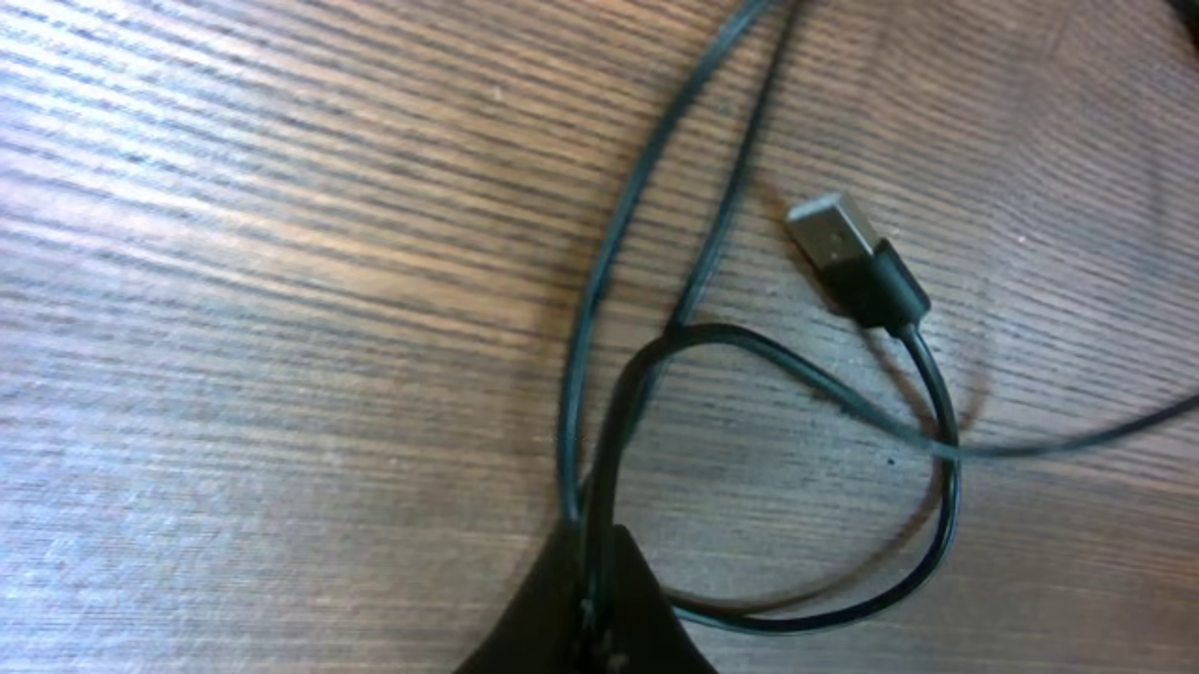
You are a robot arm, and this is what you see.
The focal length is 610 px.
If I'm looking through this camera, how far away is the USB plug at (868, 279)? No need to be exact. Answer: Maybe 11 centimetres.
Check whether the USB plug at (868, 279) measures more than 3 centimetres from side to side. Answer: No
